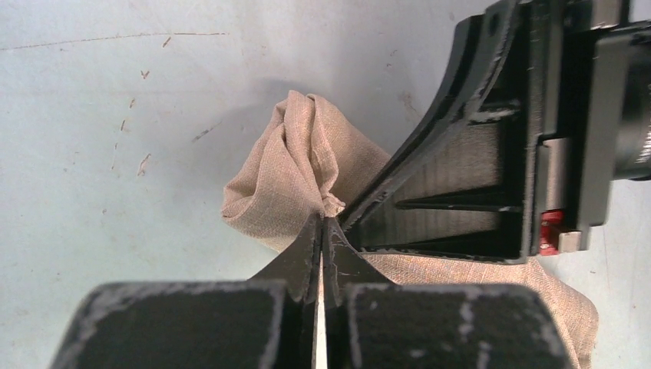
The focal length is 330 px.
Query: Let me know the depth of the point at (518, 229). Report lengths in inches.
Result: That's 5.2 inches.
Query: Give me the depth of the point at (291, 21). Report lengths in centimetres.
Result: The point at (291, 21) sits about 18.2 centimetres away.
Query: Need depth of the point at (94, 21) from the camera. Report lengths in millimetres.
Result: The point at (94, 21) sits about 149 millimetres away.
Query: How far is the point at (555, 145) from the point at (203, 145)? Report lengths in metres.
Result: About 0.151 metres, straight-line.
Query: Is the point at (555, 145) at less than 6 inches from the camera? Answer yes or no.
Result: yes
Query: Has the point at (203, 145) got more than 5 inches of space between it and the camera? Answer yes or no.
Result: yes
